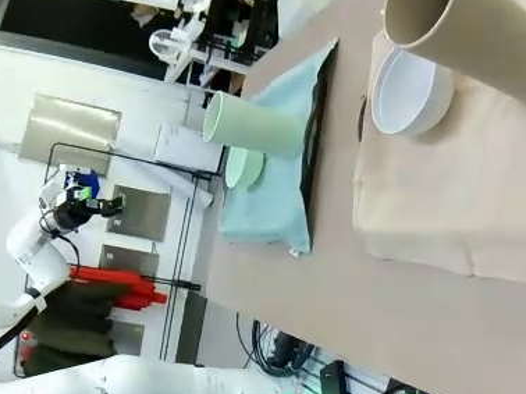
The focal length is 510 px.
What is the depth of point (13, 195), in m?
3.872
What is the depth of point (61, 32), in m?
3.917
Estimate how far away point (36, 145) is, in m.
3.920
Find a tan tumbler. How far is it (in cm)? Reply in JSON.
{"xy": [450, 16], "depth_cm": 28.1}
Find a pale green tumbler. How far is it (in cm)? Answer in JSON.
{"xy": [235, 121], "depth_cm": 78.2}
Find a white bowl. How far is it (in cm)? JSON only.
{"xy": [412, 87], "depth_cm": 53.3}
